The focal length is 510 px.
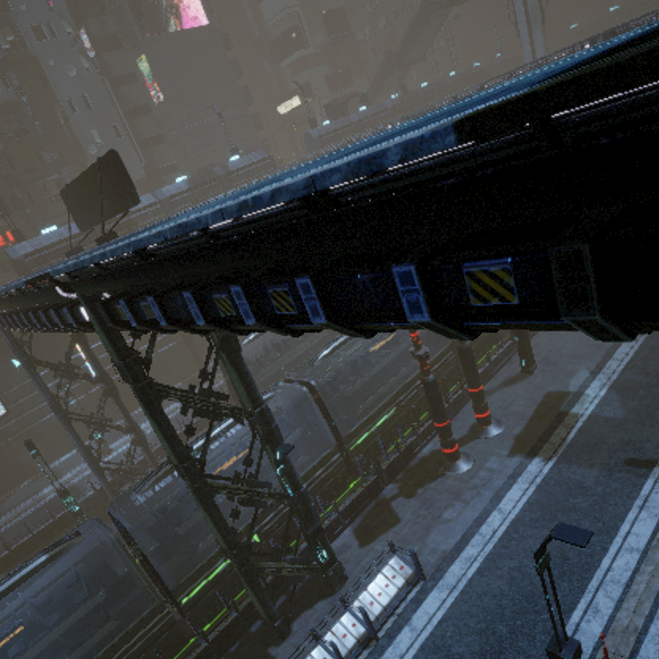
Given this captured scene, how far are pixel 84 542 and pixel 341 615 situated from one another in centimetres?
1571

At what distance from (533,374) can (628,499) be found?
28.9 feet

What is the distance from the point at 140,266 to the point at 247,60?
84.4m

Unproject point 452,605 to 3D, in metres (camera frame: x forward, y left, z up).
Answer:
(13.66, -3.42, -7.79)

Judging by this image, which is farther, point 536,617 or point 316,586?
point 316,586

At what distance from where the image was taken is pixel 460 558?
49.6 ft

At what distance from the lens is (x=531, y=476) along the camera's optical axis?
17.4m

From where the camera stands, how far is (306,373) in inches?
1073

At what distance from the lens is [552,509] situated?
1576 centimetres

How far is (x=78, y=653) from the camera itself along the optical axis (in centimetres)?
1323

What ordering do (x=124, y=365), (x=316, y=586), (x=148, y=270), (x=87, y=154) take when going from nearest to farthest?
(x=148, y=270) → (x=124, y=365) → (x=316, y=586) → (x=87, y=154)

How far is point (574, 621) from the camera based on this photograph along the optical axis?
1219 centimetres

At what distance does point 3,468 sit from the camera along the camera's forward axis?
32.4 meters

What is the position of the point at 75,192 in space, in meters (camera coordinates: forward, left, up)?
(23.02, 11.50, 6.05)

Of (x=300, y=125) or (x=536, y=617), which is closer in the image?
(x=536, y=617)

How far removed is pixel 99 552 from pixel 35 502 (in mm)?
9874

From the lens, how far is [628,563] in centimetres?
1324

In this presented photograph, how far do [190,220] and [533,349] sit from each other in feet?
77.7

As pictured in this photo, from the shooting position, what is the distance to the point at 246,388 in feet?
45.1

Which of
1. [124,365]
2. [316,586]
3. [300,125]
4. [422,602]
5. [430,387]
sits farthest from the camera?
[300,125]

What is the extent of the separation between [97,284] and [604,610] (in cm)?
1387

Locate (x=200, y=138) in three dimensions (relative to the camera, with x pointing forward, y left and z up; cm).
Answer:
(5471, 1366, 1961)
